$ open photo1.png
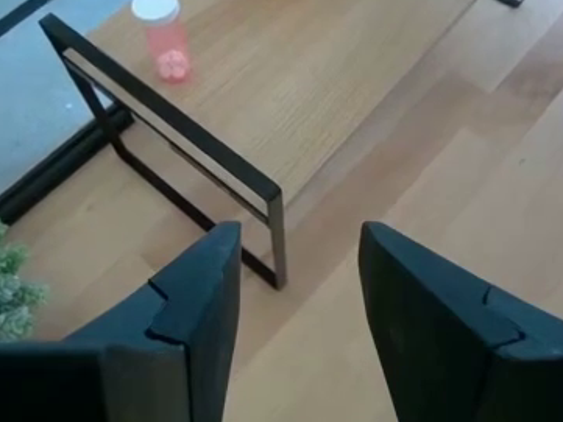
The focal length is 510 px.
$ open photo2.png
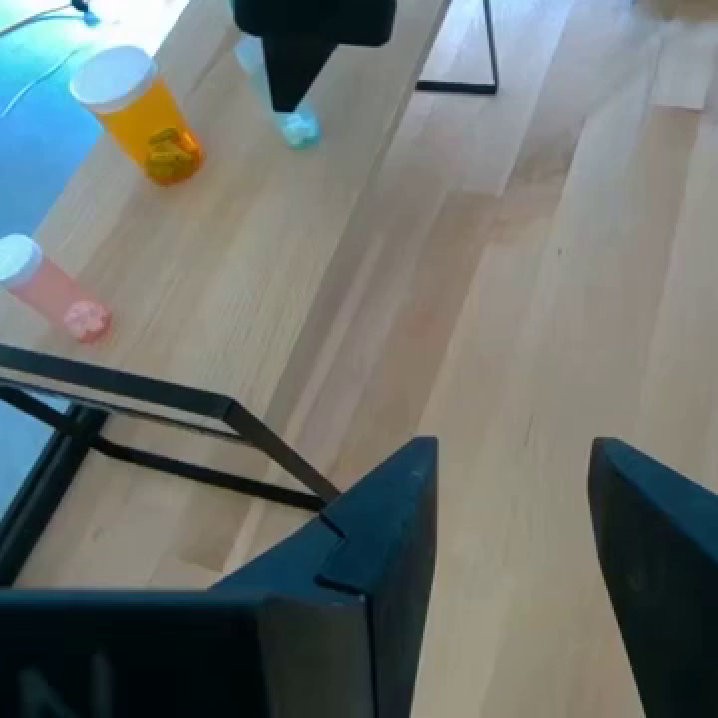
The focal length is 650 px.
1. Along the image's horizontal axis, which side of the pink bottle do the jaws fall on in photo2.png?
right
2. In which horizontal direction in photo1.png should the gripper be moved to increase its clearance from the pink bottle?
right
